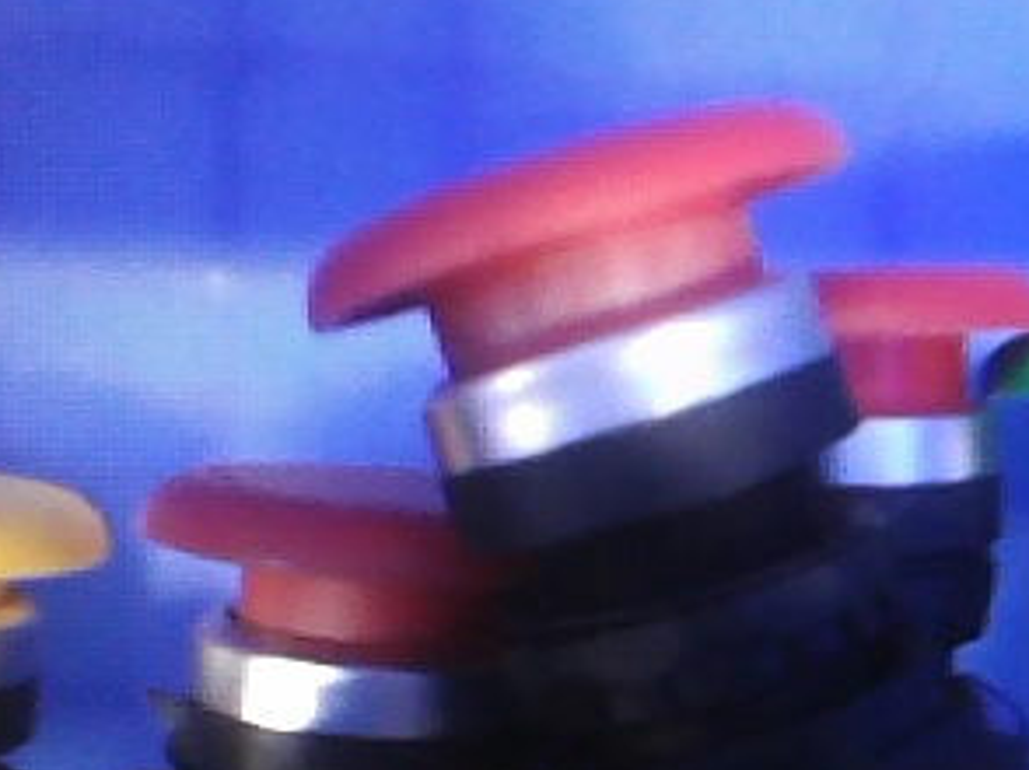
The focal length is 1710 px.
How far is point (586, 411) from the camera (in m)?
0.108
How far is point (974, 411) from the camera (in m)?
0.140
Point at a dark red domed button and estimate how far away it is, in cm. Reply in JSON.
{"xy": [617, 232], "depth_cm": 10.6}
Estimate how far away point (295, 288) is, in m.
0.161
